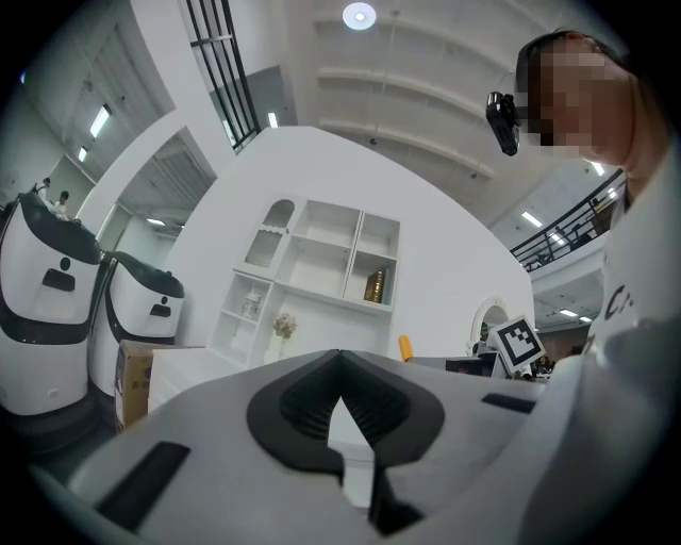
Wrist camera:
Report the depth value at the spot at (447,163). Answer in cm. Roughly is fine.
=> 402 cm.
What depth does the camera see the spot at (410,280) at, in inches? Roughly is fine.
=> 47 in.
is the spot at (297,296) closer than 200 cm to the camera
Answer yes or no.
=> Yes.
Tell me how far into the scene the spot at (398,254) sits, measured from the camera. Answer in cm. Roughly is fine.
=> 98 cm.
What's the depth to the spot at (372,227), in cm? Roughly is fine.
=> 120 cm.
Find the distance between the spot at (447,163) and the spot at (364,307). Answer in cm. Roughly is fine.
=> 590 cm.
